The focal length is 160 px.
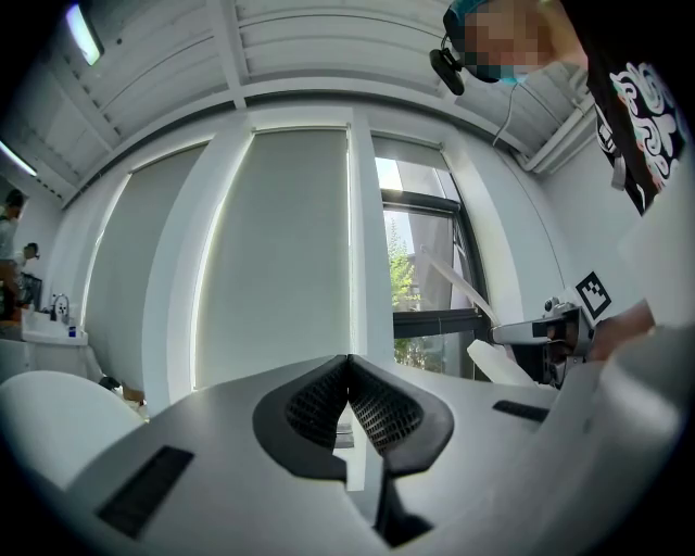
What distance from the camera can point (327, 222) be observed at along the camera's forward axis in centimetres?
91.3

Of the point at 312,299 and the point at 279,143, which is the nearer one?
the point at 312,299

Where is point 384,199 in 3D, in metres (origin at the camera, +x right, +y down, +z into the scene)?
(0.280, -0.606, 1.184)

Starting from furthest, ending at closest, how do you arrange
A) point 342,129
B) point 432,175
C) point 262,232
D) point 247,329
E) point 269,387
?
point 432,175
point 342,129
point 262,232
point 247,329
point 269,387

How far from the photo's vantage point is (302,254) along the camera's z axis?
84.8 centimetres

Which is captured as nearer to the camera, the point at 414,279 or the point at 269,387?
the point at 269,387

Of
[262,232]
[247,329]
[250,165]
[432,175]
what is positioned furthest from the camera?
[432,175]

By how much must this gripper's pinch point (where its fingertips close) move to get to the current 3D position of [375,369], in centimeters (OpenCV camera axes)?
(0.7, -0.1, -2.5)

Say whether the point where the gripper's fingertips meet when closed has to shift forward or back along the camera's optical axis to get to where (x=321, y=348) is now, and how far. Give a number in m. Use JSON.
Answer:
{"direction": "forward", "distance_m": 0.619}

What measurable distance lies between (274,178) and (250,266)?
0.656 meters

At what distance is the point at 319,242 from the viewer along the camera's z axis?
2.866ft

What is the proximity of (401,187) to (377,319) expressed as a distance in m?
1.203

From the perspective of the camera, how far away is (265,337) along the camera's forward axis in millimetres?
716

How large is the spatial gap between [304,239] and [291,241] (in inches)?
2.88

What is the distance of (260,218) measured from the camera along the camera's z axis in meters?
0.889

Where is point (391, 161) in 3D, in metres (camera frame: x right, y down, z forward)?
(0.397, -1.082, 1.314)

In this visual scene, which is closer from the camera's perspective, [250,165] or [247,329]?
[247,329]

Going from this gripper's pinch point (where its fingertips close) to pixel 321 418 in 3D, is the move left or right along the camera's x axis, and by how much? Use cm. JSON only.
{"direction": "left", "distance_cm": 2.4}

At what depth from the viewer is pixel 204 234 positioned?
0.796 m

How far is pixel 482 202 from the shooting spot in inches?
37.17

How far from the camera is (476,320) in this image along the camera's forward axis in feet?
3.181

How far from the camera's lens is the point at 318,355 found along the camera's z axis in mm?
718

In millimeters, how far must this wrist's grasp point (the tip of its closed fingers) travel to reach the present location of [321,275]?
733

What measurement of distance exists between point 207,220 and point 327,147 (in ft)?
3.395

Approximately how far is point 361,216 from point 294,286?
46.3 centimetres

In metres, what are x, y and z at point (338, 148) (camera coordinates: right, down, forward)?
(-0.083, -1.030, 1.106)

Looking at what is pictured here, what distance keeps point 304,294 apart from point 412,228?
97.0cm
